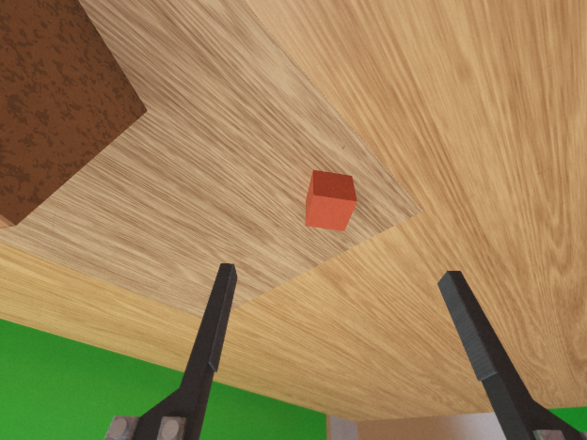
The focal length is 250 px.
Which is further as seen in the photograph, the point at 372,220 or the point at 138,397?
the point at 138,397

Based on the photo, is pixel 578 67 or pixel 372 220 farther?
pixel 372 220

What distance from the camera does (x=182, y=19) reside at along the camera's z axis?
112mm

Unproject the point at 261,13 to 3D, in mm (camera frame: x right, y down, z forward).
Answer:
(-14, -89, 110)

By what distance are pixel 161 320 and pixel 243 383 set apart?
1.044 feet

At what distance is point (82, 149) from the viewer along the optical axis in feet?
0.332

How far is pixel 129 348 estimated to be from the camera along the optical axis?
0.425 m

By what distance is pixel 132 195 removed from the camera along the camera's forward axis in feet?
0.607

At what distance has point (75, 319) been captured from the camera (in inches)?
13.76

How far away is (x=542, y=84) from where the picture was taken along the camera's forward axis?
4.83 inches

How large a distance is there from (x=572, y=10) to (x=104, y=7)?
0.196m

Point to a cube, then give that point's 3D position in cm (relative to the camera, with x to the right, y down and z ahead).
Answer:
(329,200), at (2.1, -1.1, 14.7)

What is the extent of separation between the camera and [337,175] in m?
0.162

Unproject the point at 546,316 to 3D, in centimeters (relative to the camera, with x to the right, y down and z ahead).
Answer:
(28.7, 10.9, 28.4)

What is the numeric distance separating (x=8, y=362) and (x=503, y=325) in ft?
2.425

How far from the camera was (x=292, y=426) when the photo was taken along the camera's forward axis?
795mm

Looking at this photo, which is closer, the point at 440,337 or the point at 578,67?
the point at 578,67

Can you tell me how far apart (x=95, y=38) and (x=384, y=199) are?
17.7 centimetres
